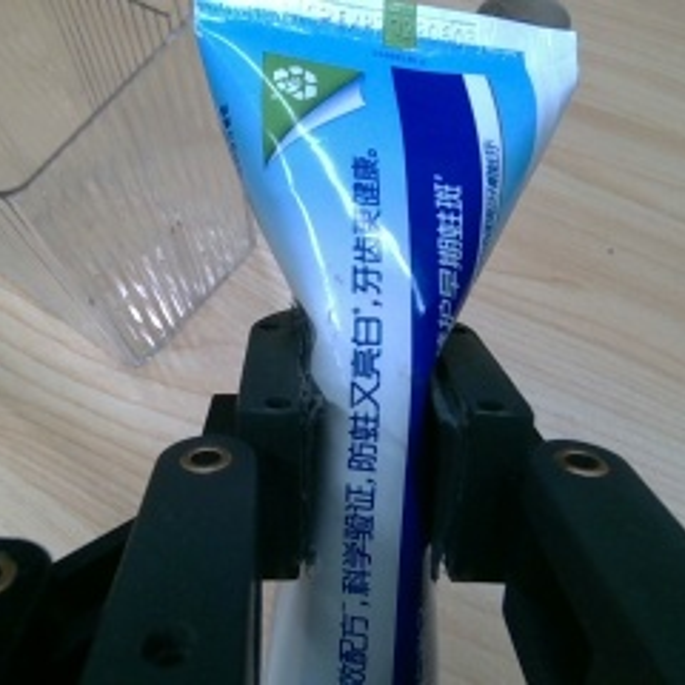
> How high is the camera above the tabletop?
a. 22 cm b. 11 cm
a. 22 cm
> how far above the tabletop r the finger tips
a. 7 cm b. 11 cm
b. 11 cm
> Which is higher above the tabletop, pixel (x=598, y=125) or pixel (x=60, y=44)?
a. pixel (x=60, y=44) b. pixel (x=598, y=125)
a. pixel (x=60, y=44)
